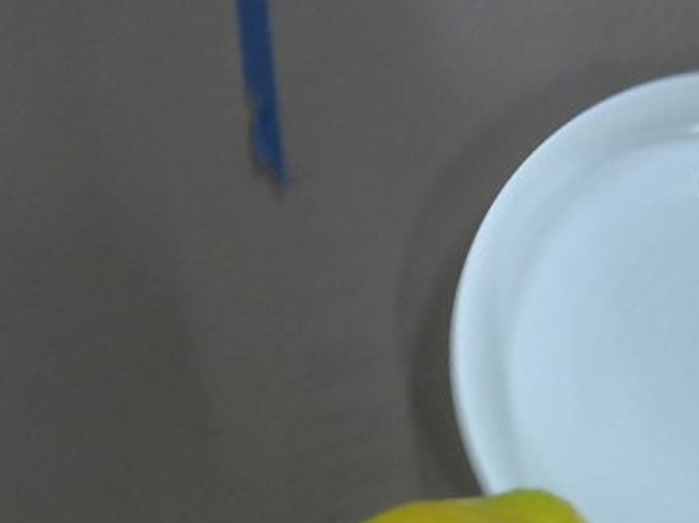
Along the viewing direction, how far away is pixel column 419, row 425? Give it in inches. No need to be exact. 11 inches
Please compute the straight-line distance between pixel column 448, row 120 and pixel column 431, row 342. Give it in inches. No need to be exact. 3 inches
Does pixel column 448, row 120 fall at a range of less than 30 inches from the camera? yep
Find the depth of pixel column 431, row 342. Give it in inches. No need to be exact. 11 inches
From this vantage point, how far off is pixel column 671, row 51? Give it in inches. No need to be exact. 12 inches
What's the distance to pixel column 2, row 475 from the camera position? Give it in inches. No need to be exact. 11 inches
